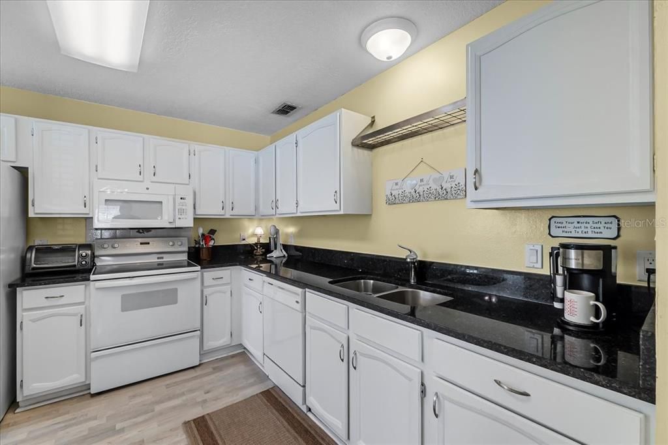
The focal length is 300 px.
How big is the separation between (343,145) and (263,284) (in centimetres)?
130

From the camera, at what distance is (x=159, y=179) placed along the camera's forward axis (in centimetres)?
295

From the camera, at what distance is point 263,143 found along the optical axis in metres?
4.01

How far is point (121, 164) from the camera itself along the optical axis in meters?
2.76

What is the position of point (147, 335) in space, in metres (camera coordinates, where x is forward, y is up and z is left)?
(2.50, -0.94, 1.55)

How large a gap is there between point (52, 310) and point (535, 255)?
319 cm

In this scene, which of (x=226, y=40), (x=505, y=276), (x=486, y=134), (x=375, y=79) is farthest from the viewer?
(x=375, y=79)

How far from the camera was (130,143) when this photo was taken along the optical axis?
2809 mm

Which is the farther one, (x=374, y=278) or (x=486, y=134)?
(x=374, y=278)

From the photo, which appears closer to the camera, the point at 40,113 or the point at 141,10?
the point at 141,10

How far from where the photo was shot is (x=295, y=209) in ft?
9.16

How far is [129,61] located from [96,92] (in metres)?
0.85

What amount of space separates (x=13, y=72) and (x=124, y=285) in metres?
1.85

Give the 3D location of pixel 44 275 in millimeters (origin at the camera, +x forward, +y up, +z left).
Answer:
(2311, -410, 2229)

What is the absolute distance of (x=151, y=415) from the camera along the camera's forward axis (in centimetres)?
207

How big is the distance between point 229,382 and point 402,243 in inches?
71.9

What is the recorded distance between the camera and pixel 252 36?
6.24 ft

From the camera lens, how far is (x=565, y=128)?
1.12m

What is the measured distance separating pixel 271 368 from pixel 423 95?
7.72 feet

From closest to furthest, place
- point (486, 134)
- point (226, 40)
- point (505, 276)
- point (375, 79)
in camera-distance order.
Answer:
point (486, 134) → point (505, 276) → point (226, 40) → point (375, 79)

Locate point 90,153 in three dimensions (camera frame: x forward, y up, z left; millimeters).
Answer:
(2633, 604, 2139)

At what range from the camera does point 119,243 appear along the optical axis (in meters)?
2.86

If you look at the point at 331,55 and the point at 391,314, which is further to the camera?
the point at 331,55
